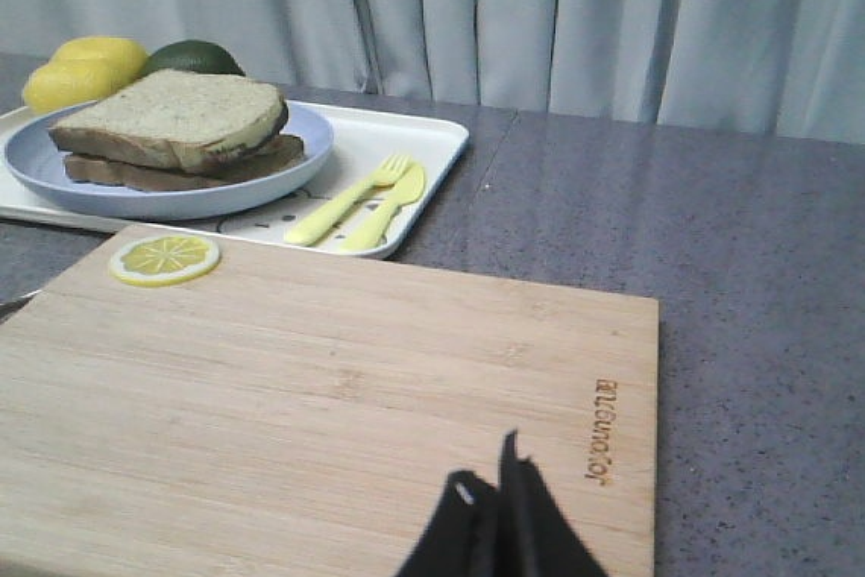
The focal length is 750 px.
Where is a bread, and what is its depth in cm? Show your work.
Pixel: (176, 120)
Opposite edges: (73, 112), (280, 129)
Size in pixels = √((280 − 73)² + (129 − 112)²) = 208 px
True size ≈ 14.8 cm
Distance = focal length × true size / size in pixels = 750 × 14.8 / 208 = 53.4 cm
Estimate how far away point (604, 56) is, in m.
0.720
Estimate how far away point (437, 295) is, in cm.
41.9
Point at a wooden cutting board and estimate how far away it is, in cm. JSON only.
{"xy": [231, 444], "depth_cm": 31.4}
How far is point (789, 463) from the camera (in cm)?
34.3
